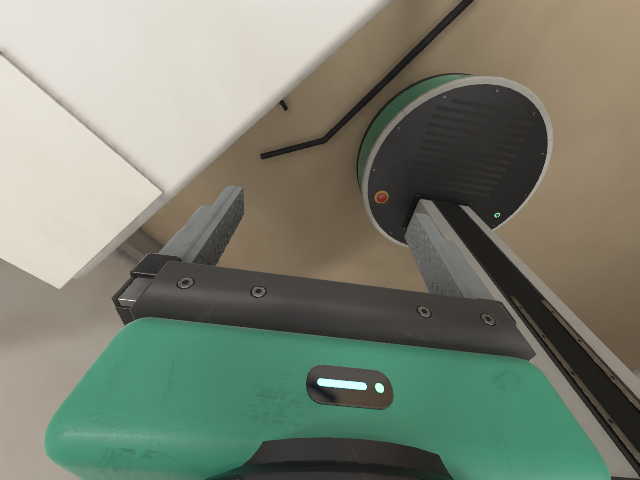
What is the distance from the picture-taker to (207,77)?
0.235 m

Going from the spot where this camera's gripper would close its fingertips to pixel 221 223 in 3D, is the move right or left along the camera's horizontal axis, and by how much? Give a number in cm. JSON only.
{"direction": "left", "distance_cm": 5.5}

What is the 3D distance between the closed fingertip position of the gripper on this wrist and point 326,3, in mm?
181

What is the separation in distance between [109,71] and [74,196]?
0.167 m

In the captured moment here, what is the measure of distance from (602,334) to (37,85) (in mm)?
2763

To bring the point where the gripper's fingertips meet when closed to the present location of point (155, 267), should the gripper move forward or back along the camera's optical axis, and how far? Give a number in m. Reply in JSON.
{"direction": "back", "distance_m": 0.078}

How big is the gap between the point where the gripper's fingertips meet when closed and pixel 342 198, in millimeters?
995

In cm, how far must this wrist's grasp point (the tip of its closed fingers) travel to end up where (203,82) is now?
19.3

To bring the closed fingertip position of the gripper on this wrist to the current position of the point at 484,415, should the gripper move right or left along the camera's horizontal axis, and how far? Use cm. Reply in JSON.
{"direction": "right", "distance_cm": 3.0}

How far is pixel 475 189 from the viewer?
2.659ft

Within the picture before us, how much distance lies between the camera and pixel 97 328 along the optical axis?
3.271ft

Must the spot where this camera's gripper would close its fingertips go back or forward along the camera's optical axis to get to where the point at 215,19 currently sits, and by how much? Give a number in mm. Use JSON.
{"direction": "forward", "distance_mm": 46}

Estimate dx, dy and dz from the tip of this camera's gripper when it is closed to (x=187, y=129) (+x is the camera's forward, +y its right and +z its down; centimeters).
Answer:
(9.9, -14.7, -10.0)

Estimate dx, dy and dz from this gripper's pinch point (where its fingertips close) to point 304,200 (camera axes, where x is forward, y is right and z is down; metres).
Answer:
(0.986, -0.078, -0.167)

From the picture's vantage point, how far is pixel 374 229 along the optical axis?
123.4cm

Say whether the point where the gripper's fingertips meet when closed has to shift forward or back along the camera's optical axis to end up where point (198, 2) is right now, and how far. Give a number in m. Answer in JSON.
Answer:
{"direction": "forward", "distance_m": 0.040}

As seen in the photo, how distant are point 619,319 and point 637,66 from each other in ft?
5.236

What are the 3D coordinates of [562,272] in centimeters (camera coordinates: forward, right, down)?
(136.8, 135.0, 18.1)

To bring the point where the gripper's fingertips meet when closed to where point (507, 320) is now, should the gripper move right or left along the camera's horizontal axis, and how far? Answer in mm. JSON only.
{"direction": "right", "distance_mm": 54}

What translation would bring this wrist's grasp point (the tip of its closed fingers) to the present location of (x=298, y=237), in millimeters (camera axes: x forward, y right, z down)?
(1111, -117, 5)
